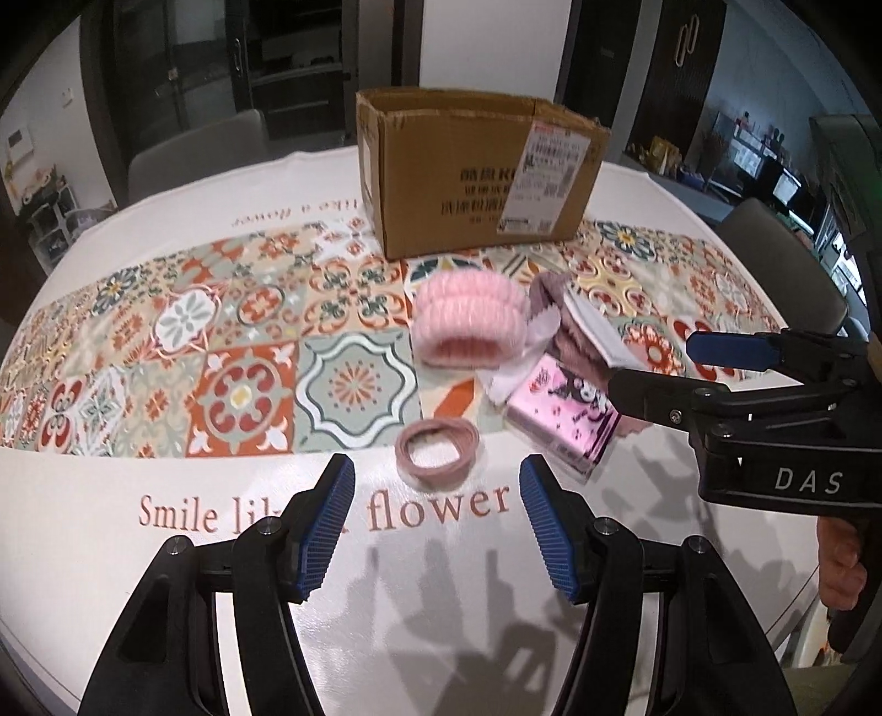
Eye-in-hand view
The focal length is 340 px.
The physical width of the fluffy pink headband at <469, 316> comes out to 7.5cm.
